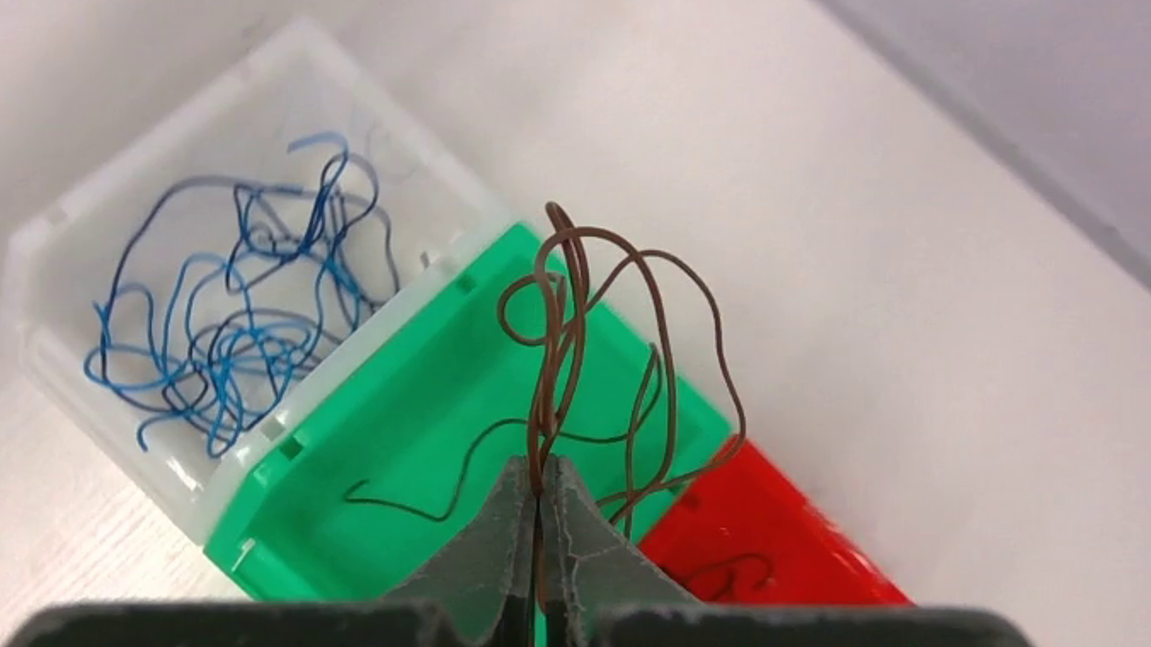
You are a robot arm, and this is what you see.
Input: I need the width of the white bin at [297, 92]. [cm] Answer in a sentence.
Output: The white bin at [297, 92] is roughly 12.0 centimeters across.
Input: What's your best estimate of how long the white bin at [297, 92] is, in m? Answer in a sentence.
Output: The actual length of the white bin at [297, 92] is close to 0.181 meters.
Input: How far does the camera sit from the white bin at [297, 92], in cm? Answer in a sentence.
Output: The white bin at [297, 92] has a depth from the camera of 30.7 centimeters.
